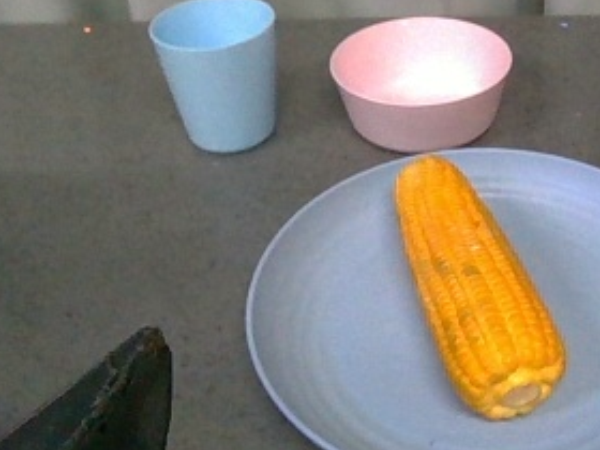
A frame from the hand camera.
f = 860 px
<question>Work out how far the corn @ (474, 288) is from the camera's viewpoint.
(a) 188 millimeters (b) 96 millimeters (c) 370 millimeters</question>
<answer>(c)</answer>
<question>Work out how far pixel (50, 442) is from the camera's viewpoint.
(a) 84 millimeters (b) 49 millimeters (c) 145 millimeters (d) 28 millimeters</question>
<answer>(a)</answer>
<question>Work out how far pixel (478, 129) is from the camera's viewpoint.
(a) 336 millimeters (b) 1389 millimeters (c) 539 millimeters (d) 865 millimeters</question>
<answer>(c)</answer>
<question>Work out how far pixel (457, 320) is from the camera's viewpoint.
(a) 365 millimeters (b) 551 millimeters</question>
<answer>(a)</answer>
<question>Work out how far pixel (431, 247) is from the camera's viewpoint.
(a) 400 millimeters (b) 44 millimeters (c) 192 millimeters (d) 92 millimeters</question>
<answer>(a)</answer>
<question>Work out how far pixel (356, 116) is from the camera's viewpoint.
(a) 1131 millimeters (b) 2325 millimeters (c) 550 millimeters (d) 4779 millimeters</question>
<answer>(c)</answer>
